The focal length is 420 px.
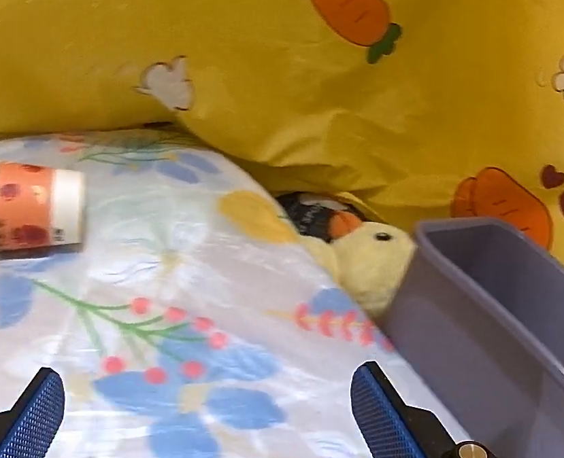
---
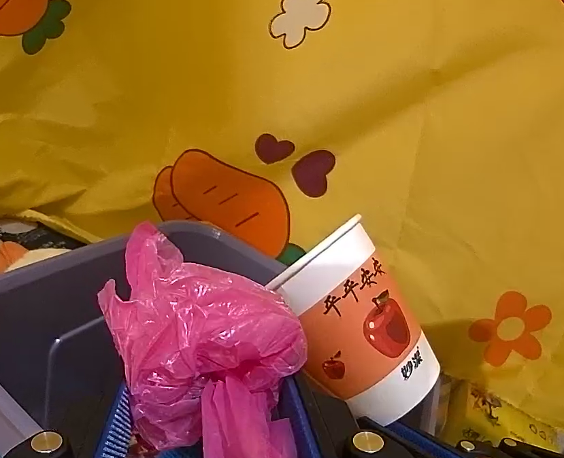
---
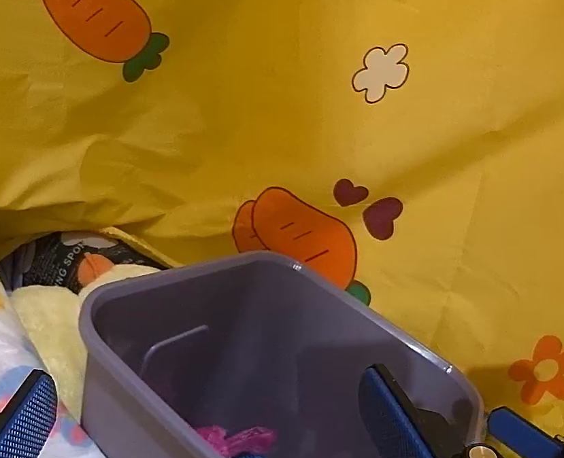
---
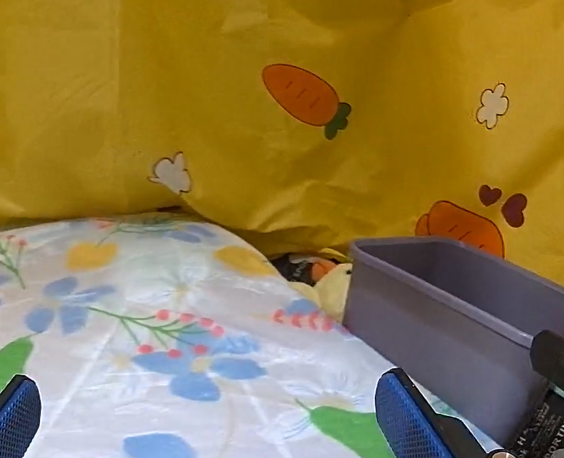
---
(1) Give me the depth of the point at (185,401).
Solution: 27.8 cm from the camera.
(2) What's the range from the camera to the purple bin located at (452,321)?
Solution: I'd estimate 30.5 cm.
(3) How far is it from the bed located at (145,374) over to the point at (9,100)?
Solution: roughly 36.4 cm
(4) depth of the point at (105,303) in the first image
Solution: Roughly 24.6 cm from the viewpoint.
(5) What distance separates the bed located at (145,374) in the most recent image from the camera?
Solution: Depth: 29.8 cm.
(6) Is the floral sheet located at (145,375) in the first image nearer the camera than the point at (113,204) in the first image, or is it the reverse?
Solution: The floral sheet located at (145,375) in the first image, I think.
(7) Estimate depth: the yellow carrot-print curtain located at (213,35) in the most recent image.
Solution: I'd estimate 54.4 cm.
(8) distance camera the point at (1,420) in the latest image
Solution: I'd estimate 7.1 cm.
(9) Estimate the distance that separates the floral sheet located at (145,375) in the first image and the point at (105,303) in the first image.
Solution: Roughly 6.0 cm in a straight line.
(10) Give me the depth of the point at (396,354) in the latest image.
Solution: Close to 35.2 cm.
